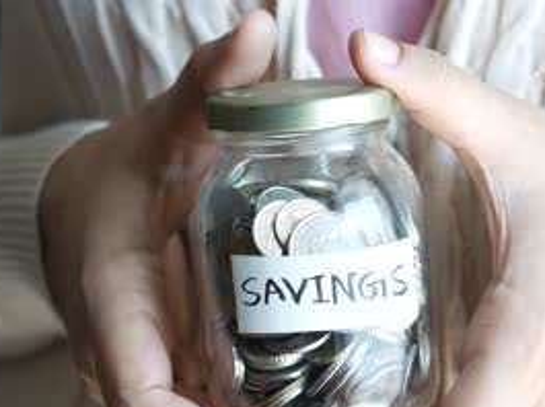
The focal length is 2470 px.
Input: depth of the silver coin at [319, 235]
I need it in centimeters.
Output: 85.9
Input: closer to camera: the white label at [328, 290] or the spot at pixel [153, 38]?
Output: white label at [328, 290]
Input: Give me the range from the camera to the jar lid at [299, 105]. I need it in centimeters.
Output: 85.2
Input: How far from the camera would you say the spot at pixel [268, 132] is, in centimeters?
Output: 85.9
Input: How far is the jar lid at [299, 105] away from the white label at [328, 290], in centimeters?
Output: 6.5
